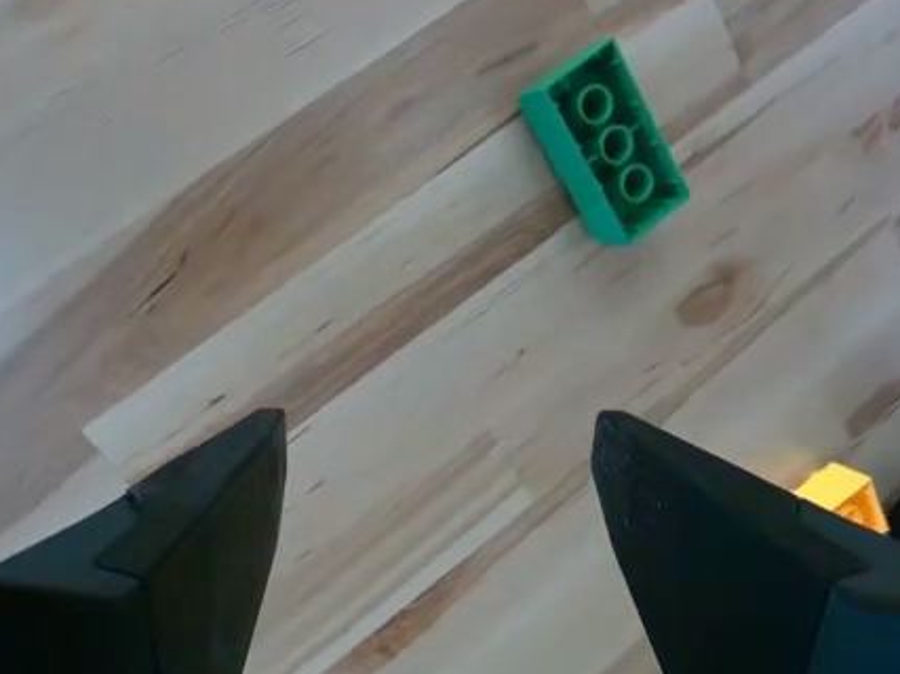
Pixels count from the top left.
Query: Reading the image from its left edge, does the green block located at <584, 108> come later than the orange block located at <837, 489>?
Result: no
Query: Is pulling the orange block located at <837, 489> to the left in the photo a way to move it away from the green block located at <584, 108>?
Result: no
